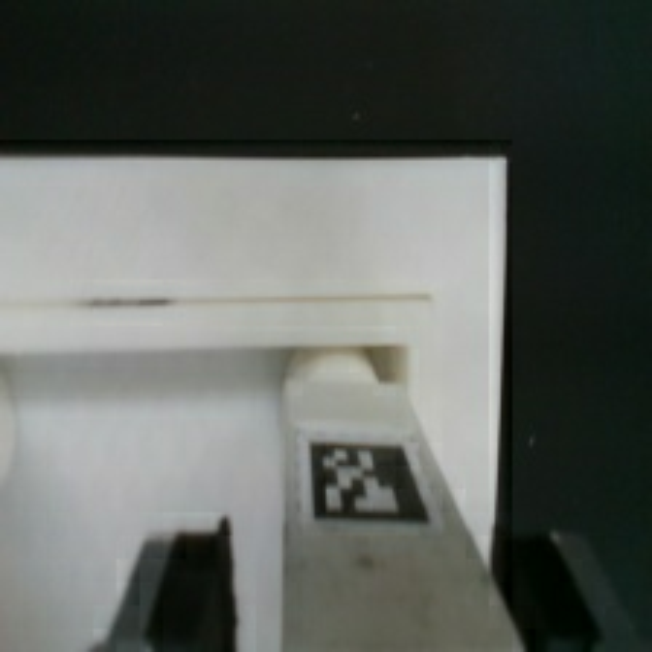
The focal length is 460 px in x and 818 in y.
Question: Find the depth of point (243, 85). Report lengths in millimetres.
Answer: Roughly 144 millimeters.

Question: How far away does point (449, 184) sit from the point where this was shot (millimetres)?
Answer: Roughly 125 millimeters.

Question: Point (109, 50) — depth (millimetres)?
Answer: Roughly 139 millimeters.

Question: How much extra distance from the camera does point (216, 126) have compared with point (117, 179) (millimetres)?
Answer: Roughly 29 millimeters.

Question: Report the depth value at point (112, 539). Report lengths in millimetres.
Answer: Roughly 152 millimeters.

